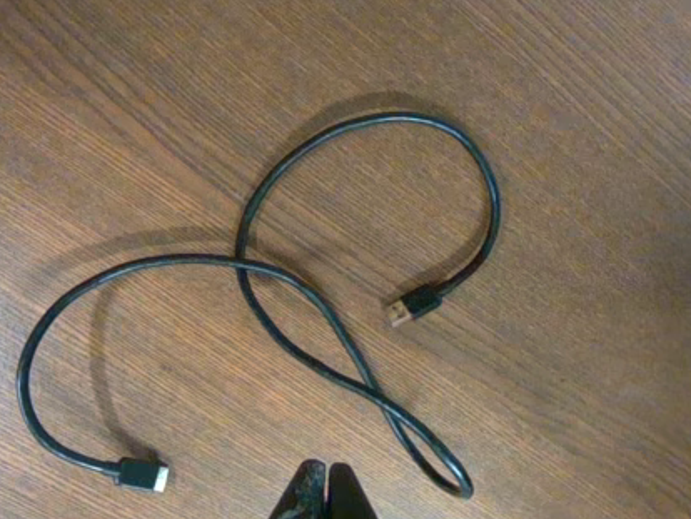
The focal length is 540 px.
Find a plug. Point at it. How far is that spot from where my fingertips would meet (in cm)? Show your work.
Where the fingertips would meet: pixel (331, 490), depth ≈ 9.5 cm
Plug: pixel (144, 474), depth ≈ 28.6 cm
Forward = object depth - fingertip depth = 28.6 - 9.5 = 19.1 cm
Right of the fingertips ≈ -10.1 cm
Down from the fingertips ≈ 6.0 cm
Straight-line distance = sqrt(forward^2 + right^2 + down^2) = sqrt(19.1^2 + (-10.1)^2 + 6.0^2) = 22.4 cm
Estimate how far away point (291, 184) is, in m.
0.300
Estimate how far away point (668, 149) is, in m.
0.333
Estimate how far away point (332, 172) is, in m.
0.303
